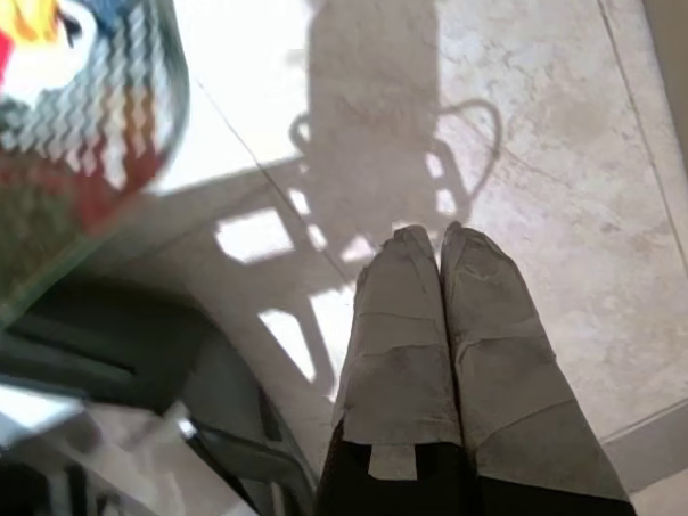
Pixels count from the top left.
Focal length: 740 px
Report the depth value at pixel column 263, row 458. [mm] 600
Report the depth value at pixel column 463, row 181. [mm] 725
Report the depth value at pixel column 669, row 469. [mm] 1011
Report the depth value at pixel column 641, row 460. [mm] 996
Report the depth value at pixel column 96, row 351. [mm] 547
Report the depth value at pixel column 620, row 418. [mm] 945
